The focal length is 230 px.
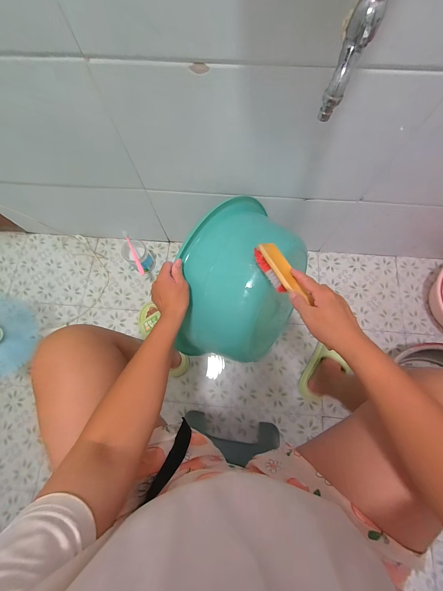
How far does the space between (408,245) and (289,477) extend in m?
0.875

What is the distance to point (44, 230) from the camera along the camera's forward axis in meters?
0.989

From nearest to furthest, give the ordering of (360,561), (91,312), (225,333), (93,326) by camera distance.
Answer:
(360,561) < (93,326) < (225,333) < (91,312)

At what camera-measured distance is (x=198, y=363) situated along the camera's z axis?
0.806 metres

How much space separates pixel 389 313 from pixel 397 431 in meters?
0.739

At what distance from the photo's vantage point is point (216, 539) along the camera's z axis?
209 millimetres

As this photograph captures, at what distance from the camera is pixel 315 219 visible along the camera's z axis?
785 mm

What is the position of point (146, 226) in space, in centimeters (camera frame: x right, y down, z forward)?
(-37.9, -34.9, 116.6)

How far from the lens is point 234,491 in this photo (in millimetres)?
262

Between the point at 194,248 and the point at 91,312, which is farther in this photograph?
the point at 91,312

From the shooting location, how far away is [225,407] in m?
0.774

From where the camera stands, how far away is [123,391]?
321mm

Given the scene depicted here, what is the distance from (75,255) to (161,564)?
3.296 ft

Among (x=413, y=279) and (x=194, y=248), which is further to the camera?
(x=413, y=279)

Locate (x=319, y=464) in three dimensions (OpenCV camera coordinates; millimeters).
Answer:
(159, 275, 374)

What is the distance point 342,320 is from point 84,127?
42.79 inches

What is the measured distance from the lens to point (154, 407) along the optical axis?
0.335 meters

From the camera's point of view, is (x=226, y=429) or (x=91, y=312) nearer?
(x=226, y=429)

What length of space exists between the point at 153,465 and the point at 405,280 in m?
1.038

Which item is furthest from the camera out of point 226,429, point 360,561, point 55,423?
point 226,429

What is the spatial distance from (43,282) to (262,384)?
0.931 metres

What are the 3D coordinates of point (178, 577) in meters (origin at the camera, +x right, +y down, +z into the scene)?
(-0.033, 0.214, 0.174)

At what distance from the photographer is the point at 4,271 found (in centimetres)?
92.2
